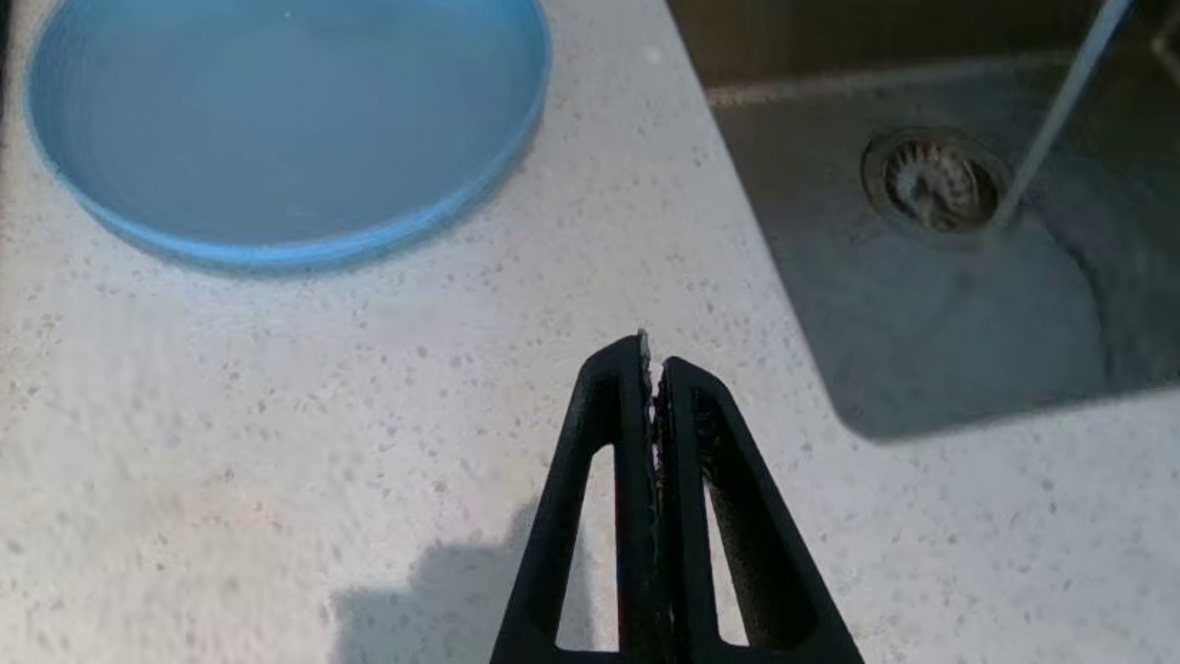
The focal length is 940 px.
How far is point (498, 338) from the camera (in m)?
0.328
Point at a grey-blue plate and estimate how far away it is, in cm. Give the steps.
Position in the image: (295, 55)
Edge pixels: (29, 119), (549, 45)
Apparent size = √((549 - 29)² + (119 - 45)²) = 525 px
Actual size ≈ 19.7 cm
Distance = focal length · actual size / apparent size = 940 · 19.7 / 525 = 35.3 cm
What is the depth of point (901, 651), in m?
0.279
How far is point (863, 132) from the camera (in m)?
0.705
